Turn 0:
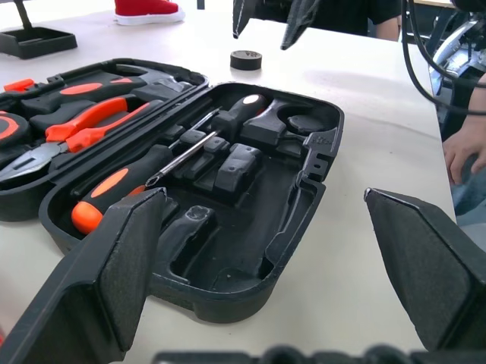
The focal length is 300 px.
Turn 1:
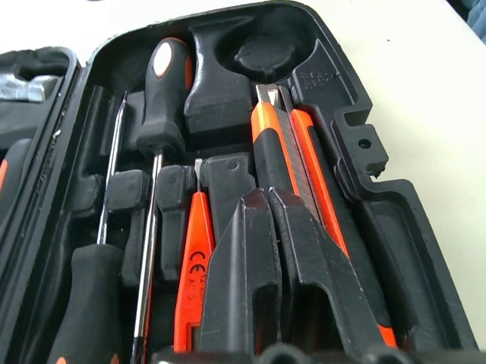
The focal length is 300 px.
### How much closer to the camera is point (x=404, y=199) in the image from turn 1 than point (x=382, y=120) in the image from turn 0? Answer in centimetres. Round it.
24 centimeters.

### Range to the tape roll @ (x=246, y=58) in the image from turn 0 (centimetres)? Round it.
Roughly 46 centimeters.

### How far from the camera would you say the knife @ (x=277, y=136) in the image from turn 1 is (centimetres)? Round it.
Roughly 12 centimeters.

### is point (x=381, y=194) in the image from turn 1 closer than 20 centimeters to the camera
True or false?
True.

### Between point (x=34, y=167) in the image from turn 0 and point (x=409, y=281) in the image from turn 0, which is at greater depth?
Point (x=34, y=167) in the image from turn 0.

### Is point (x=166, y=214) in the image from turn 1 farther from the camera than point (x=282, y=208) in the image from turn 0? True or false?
False.

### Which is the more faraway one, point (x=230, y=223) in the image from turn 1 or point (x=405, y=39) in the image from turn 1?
Point (x=405, y=39) in the image from turn 1.

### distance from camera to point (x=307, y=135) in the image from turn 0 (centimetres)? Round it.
Roughly 28 centimeters.

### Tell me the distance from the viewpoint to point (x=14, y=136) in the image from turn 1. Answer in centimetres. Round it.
Roughly 16 centimeters.

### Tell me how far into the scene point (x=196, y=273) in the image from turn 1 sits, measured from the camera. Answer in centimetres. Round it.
Roughly 11 centimeters.

